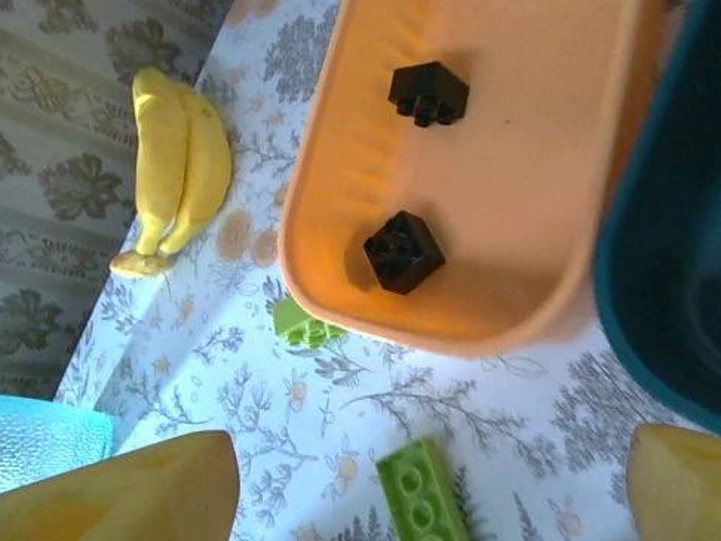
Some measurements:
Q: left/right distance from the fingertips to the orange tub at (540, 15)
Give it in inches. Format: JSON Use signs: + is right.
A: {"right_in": 2.5}
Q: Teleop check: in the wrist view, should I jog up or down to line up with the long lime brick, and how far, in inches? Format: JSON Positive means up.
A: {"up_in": -6.3}
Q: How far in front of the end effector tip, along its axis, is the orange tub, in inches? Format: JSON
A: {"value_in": 10.4}
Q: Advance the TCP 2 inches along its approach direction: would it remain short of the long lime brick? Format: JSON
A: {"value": true}
